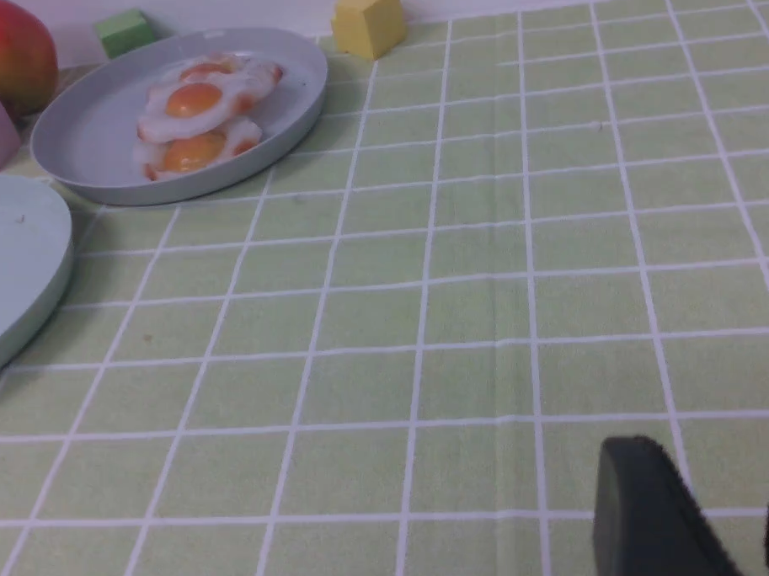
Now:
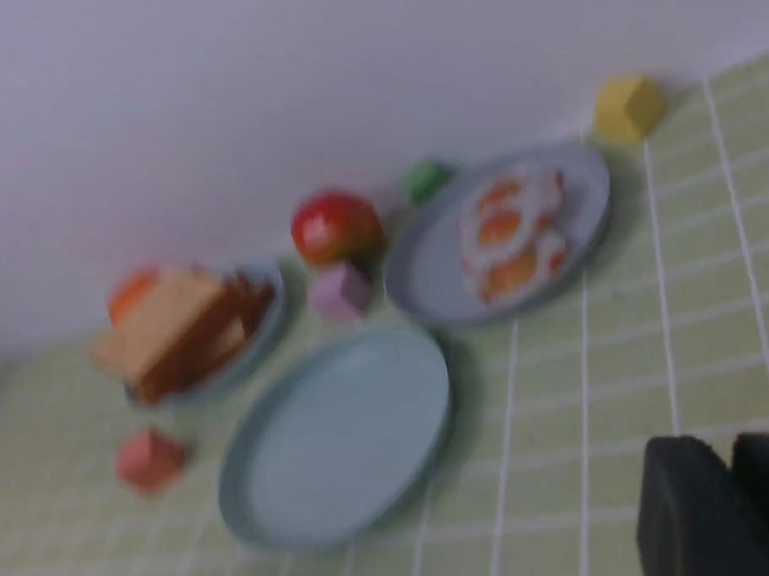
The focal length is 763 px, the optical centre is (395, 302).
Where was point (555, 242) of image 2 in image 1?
[250, 130]
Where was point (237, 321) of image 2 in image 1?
out of view
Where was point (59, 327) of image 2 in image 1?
out of view
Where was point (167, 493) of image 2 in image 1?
out of view
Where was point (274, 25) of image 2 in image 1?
out of view
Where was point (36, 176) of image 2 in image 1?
out of view
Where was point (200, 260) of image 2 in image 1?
out of view
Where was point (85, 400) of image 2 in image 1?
out of view
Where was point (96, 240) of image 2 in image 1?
out of view
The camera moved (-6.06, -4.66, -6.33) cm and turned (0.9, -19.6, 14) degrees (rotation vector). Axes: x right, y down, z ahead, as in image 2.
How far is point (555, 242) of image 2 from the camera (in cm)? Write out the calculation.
In image 1: (250, 130)
Lens distortion: small
Without the rotation = (250, 130) rotated by (-0.9, 19.6, -14) degrees = (476, 153)
Parallax in y = 153 - 242 = -89 px
Pixels from centre = 153 - 302 = -149 px
Depth = (focal length × move down - pixels from centre × move ahead) / parallax = (763 × (-4.66) - (-149) × (-6.33)) / (-89) = (-3555.58 - 943.17) / (-89) = -4498.75 / (-89) = 50.5 cm
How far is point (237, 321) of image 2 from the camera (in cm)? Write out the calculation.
In image 1: out of view, so can't triangulate
Depth ≈ 67.3 cm
